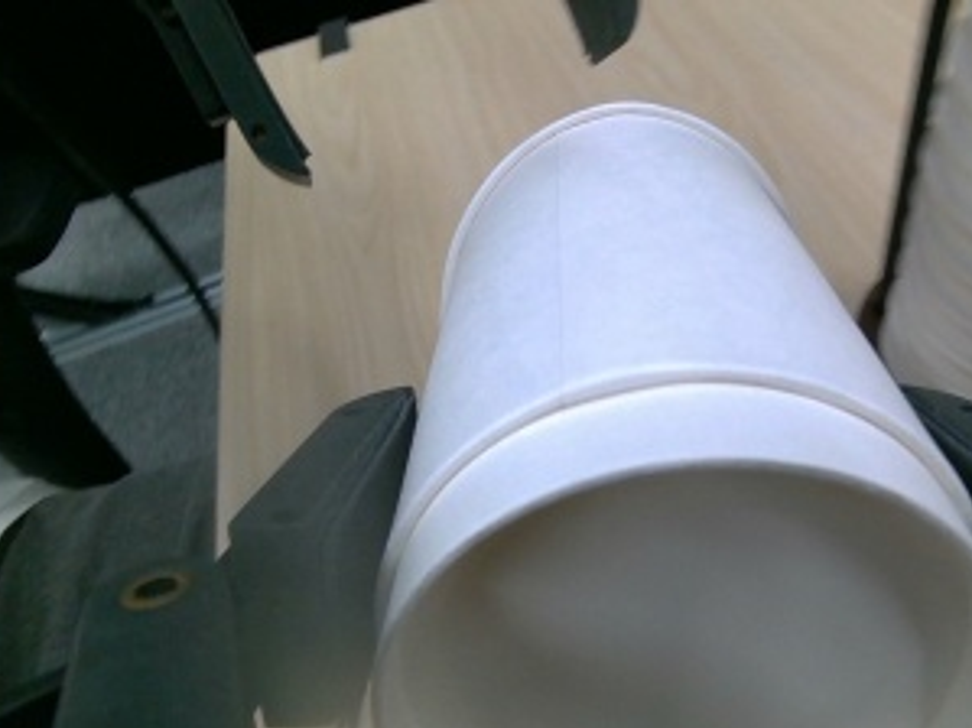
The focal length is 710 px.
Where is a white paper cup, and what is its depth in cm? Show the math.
Location: (668, 609)
Opposite edges: (417, 442), (931, 442)
Size in pixels = 931 - 417 = 514 px
Actual size ≈ 5.1 cm
Distance from the camera = focal length * actual size / size in pixels = 710 * 5.1 / 514 = 7.0 cm
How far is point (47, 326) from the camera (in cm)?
130.8
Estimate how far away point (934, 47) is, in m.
0.180
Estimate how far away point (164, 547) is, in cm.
31.7
